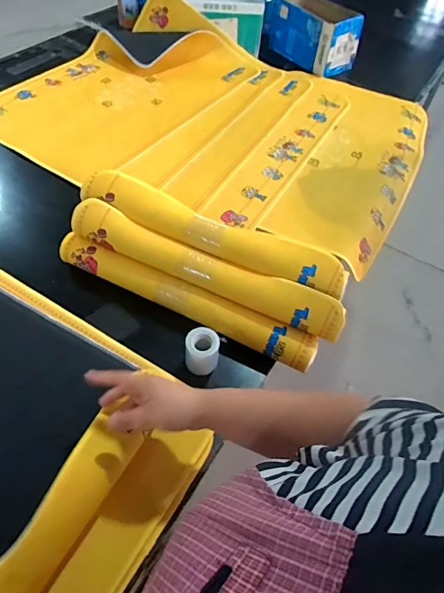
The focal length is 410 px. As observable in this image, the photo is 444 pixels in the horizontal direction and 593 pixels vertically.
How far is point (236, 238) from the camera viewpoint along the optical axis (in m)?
0.716

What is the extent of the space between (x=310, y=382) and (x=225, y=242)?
117.8cm

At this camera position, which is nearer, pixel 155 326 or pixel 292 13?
pixel 155 326

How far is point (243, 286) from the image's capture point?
0.703 m

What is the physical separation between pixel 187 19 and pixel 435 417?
149.0cm

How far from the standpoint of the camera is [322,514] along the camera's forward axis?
0.896ft

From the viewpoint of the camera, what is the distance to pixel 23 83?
127.8 cm

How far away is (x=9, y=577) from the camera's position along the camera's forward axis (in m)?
0.435

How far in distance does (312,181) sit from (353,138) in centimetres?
25.2

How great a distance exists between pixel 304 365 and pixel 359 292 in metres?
1.307

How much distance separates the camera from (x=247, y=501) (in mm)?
327

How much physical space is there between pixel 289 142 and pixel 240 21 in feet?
1.941

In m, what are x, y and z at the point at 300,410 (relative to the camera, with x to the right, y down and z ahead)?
(0.095, 0.138, 0.495)

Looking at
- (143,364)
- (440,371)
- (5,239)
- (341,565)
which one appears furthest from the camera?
(440,371)

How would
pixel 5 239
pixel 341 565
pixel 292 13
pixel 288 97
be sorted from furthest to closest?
pixel 292 13 → pixel 288 97 → pixel 5 239 → pixel 341 565

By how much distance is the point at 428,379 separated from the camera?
1.816 m

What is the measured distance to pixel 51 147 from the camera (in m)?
1.053

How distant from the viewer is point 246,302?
0.708 metres

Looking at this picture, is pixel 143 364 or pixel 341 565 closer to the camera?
pixel 341 565

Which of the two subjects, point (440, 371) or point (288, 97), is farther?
point (440, 371)

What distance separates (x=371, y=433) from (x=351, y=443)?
27 mm

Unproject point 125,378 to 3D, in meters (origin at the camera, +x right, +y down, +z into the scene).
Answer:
(-0.126, 0.107, 0.531)

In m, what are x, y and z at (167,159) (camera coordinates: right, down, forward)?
(-0.141, -0.355, 1.058)
